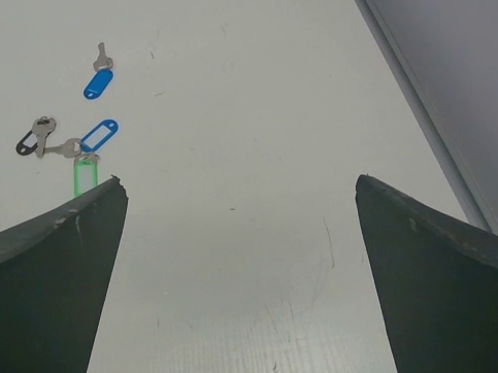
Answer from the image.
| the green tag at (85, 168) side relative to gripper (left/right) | left |
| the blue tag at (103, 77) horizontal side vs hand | left |
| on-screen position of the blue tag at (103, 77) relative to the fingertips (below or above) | above |
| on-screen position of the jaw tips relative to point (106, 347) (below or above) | above |
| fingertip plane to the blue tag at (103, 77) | 29.2 centimeters |
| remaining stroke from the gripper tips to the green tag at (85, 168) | 16.3 centimeters |
